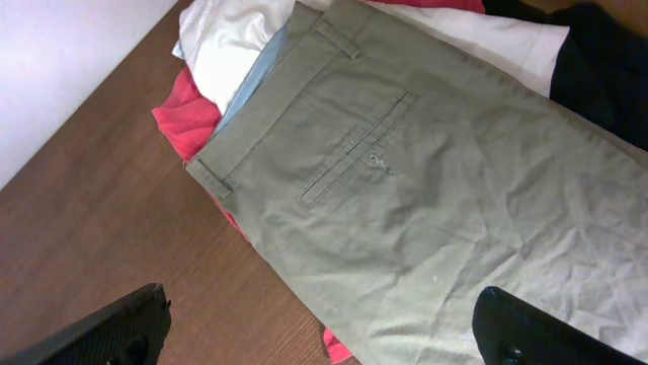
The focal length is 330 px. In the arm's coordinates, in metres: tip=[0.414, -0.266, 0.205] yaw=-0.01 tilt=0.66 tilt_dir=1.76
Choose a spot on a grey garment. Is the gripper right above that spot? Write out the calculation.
Grey garment: at (417, 187)
Going straight down, the gripper lands at: (355, 270)
Gap right in the picture ≈ 0.051 m
Gap up in the picture ≈ 0.067 m
Picture right, in the arm's axes = (cos(yaw), sin(yaw)) = (cos(-0.01), sin(-0.01)) = (1.000, -0.010)
Picture up, in the arm's axes = (-sin(yaw), cos(yaw)) = (0.010, 1.000)
Move = gap right · picture right + gap up · picture up = 0.051 · (1.000, -0.010) + 0.067 · (0.010, 1.000) = (0.052, 0.066) m
Goal = tip + move = (0.414, -0.266) + (0.052, 0.066) = (0.466, -0.200) m
Length of the move = √(0.052² + 0.066²) = 0.084 m
Lined up (within 0.02 m)? 0.084 ≥ 0.02, so no
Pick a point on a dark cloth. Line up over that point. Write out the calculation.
Dark cloth: at (599, 80)
Going straight down, the gripper lands at: (355, 270)
Gap right in the picture ≈ 0.204 m
Gap up in the picture ≈ 0.154 m
Picture right, in the arm's axes = (cos(yaw), sin(yaw)) = (cos(-0.01), sin(-0.01)) = (1.000, -0.010)
Picture up, in the arm's axes = (-sin(yaw), cos(yaw)) = (0.010, 1.000)
Move = gap right · picture right + gap up · picture up = 0.204 · (1.000, -0.010) + 0.154 · (0.010, 1.000) = (0.206, 0.152) m
Goal = tip + move = (0.414, -0.266) + (0.206, 0.152) = (0.620, -0.114) m
Length of the move = √(0.206² + 0.152²) = 0.256 m
Lined up before moving (within 0.02 m)? 0.256 ≥ 0.02, so no
